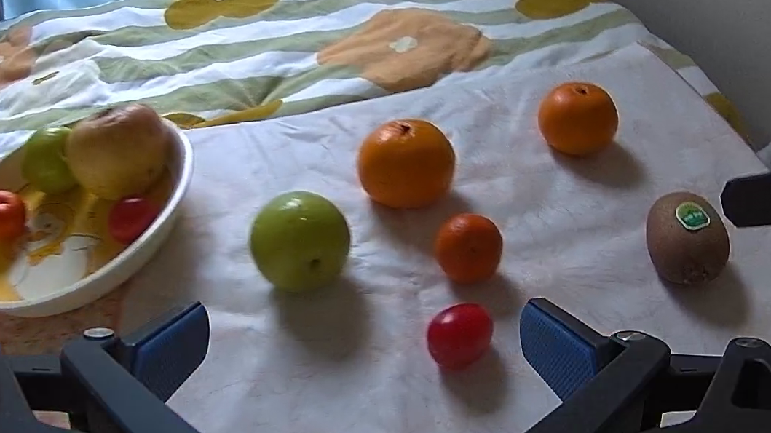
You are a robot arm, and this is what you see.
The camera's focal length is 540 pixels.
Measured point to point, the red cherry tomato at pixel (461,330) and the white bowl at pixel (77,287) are twenty centimetres apart.
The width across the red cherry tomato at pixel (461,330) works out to three centimetres.
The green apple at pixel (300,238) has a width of five centimetres.
